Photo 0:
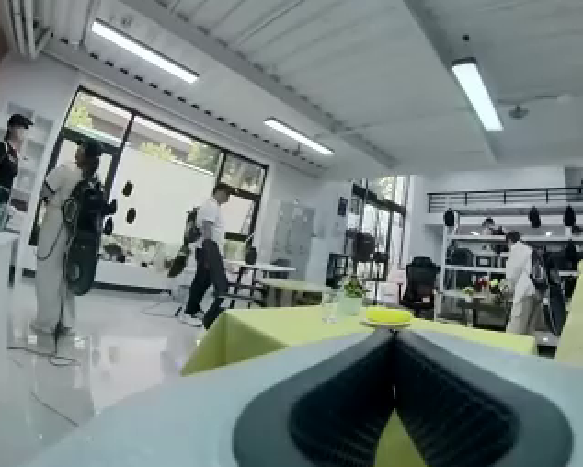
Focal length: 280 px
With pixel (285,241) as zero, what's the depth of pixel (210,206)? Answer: -6.1 feet
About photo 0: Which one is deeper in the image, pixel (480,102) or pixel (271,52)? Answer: Pixel (271,52)
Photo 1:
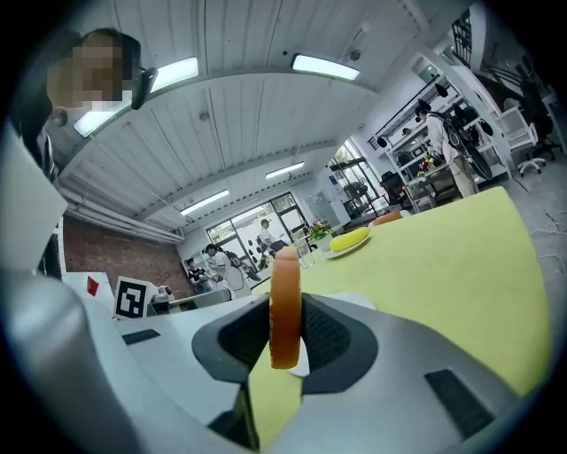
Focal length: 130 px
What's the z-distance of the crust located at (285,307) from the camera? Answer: 0.3 feet
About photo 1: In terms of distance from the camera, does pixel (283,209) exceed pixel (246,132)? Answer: Yes
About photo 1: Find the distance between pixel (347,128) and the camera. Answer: 9.9 feet
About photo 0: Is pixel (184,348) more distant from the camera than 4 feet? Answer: Yes
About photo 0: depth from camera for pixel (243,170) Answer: 17.0 feet
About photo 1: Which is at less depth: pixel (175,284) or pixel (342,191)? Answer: Pixel (175,284)
